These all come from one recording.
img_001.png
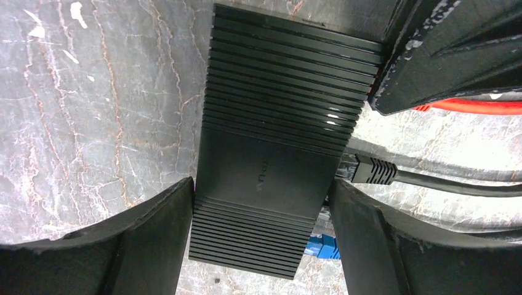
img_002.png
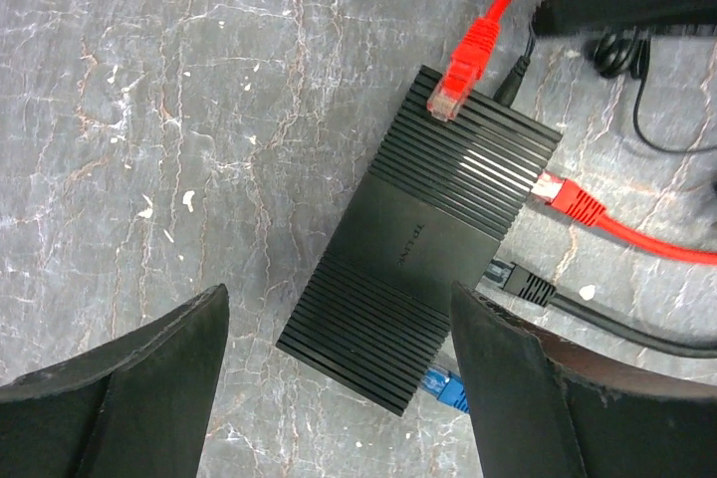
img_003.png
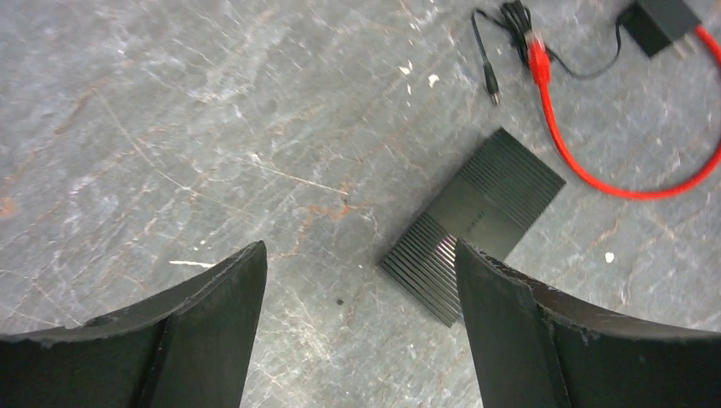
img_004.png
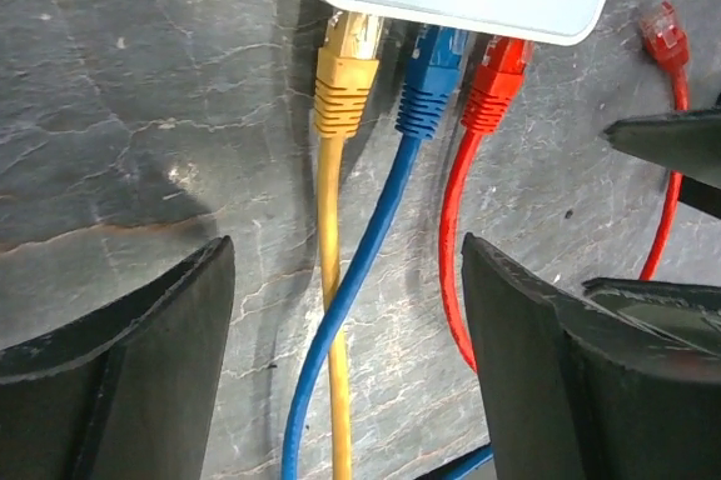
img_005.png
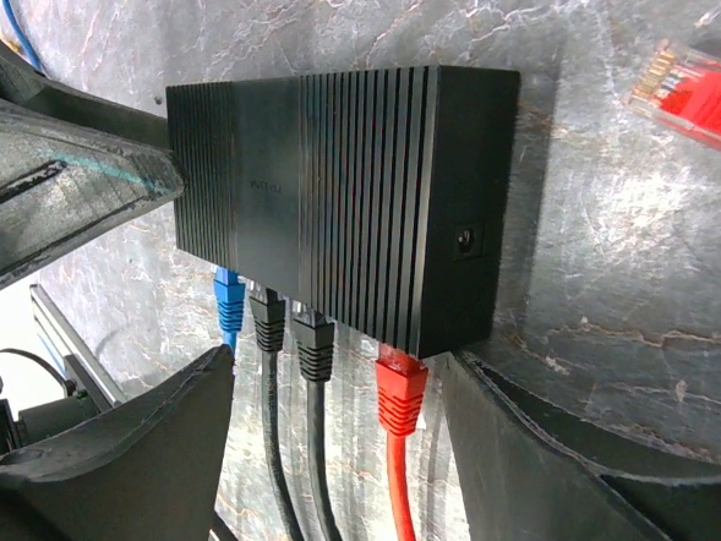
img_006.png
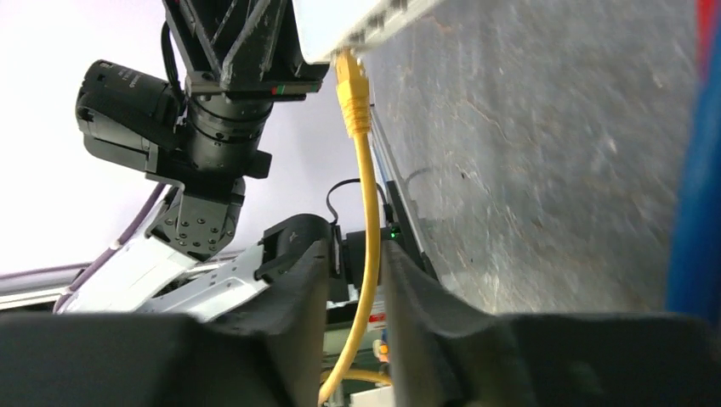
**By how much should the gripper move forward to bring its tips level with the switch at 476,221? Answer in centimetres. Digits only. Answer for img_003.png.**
7.9

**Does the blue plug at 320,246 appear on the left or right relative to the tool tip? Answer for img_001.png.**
right

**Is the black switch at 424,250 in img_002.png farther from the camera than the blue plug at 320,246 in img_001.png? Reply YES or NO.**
YES

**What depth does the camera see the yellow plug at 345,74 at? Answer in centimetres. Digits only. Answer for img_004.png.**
13.4

